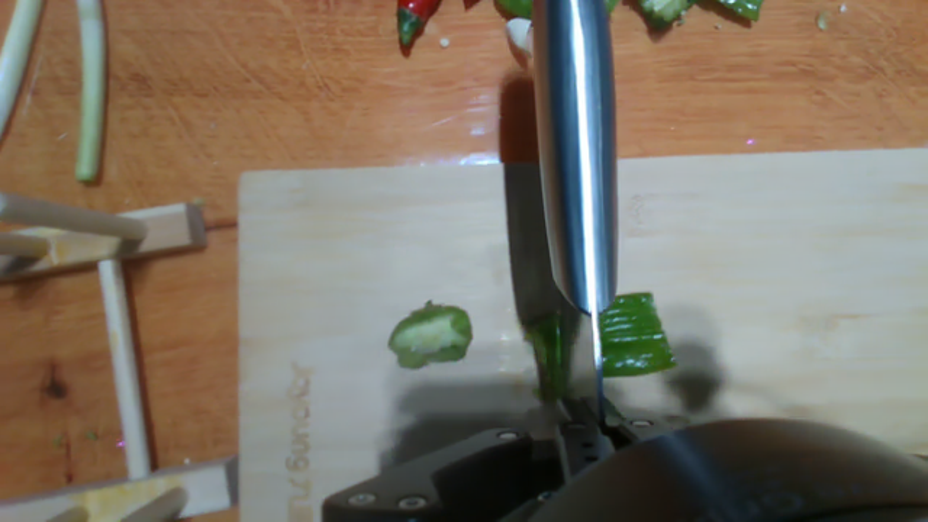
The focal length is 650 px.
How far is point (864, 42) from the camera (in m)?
0.318
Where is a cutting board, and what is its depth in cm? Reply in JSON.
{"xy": [775, 241], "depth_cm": 29.6}
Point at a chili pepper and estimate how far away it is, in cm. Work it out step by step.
Position in the image: (429, 338)
Edges: (390, 341), (471, 325)
Size in the image = √((471 − 390)² + (341 − 325)²) = 83 px
Actual size ≈ 3.6 cm
Distance from the camera = focal length × actual size ÷ size in the image = 650 × 3.6 ÷ 83 = 28.2 cm
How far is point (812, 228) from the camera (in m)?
0.297
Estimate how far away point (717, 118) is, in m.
0.314
